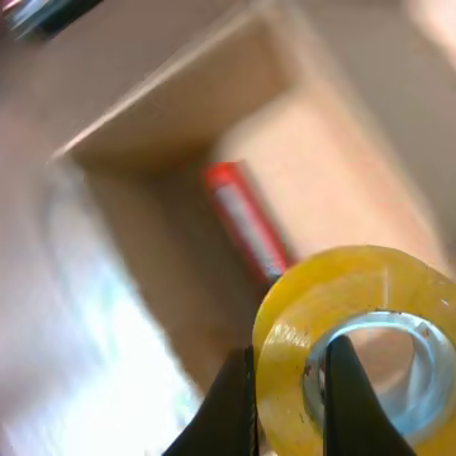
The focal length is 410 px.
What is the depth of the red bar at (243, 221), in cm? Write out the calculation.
Physical span ≈ 3.0 cm
Edge pixels: (229, 230), (265, 210)
Span in the image = √((265 - 229)² + (230 - 210)²) = 41 px
Distance from the camera = focal length · physical span / span in the image = 410 · 3.0 / 41 = 30.0 cm
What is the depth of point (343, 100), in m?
0.293
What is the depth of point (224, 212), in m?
0.299
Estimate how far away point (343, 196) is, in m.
0.288
